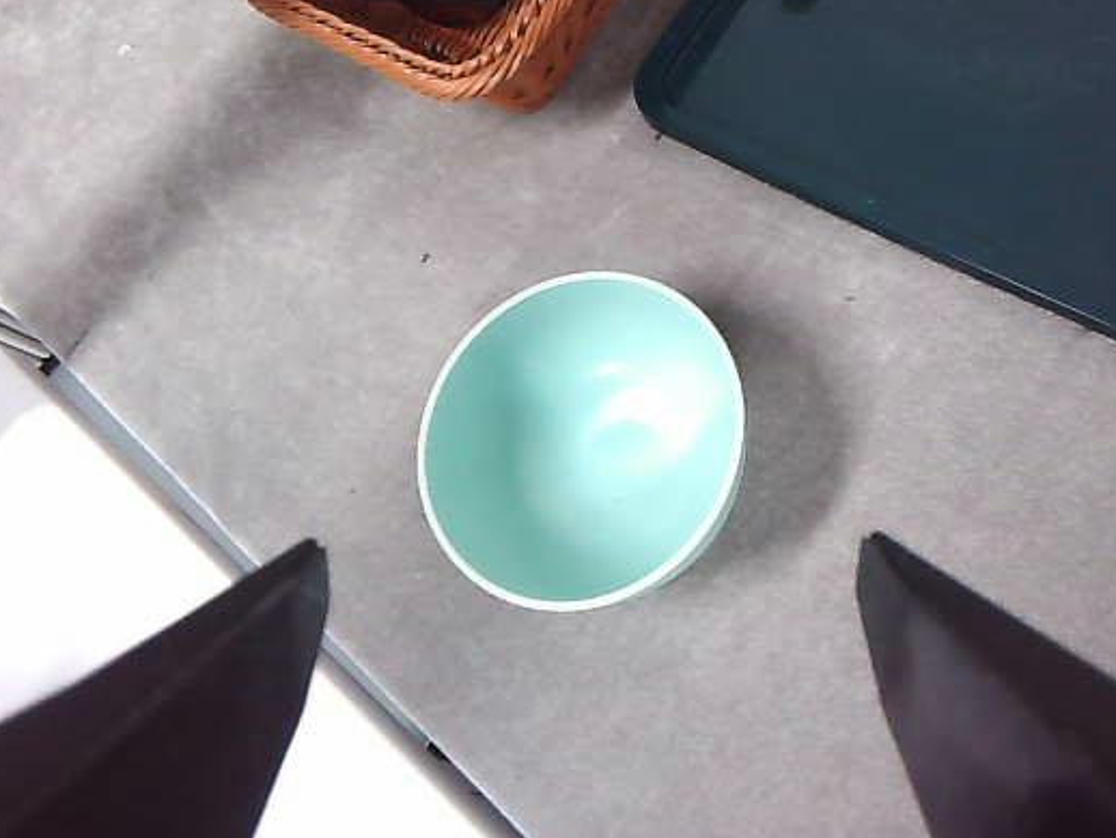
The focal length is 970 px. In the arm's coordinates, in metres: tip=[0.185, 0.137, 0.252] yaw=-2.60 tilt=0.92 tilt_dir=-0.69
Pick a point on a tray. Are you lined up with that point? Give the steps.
Tray: pixel (1007, 61)
Going straight down, the gripper lands at: (876, 738)
Error right in the picture ≈ 0.082 m
Error up in the picture ≈ 0.240 m
Picture right, in the arm's axes = (cos(yaw), sin(yaw)) = (cos(-2.60), sin(-2.60)) = (-0.857, -0.516)
Picture up, in the arm's axes = (-sin(yaw), cos(yaw)) = (0.516, -0.857)
Move = error right * picture right + error up * picture up = 0.082 * (-0.857, -0.516) + 0.240 * (0.516, -0.857) = (0.054, -0.248) m
Goal = tip + move = (0.185, 0.137) + (0.054, -0.248) = (0.239, -0.111) m
Length of the move = sqrt(0.054^2 + (-0.248)^2) = 0.254 m
Lined up (within 0.02 m)? 0.254 >= 0.02, so no
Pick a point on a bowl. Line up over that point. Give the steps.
Bowl: pixel (580, 438)
Going straight down, the gripper lands at: (876, 738)
Error right in the picture ≈ -0.099 m
Error up in the picture ≈ 0.112 m
Picture right, in the arm's axes = (cos(yaw), sin(yaw)) = (cos(-2.60), sin(-2.60)) = (-0.857, -0.516)
Picture up, in the arm's axes = (-sin(yaw), cos(yaw)) = (0.516, -0.857)
Move = error right * picture right + error up * picture up = -0.099 * (-0.857, -0.516) + 0.112 * (0.516, -0.857) = (0.143, -0.045) m
Goal = tip + move = (0.185, 0.137) + (0.143, -0.045) = (0.328, 0.092) m
Length of the move = sqrt(0.143^2 + (-0.045)^2) = 0.150 m
Lined up before the move (within 0.02 m)? 0.150 >= 0.02, so no
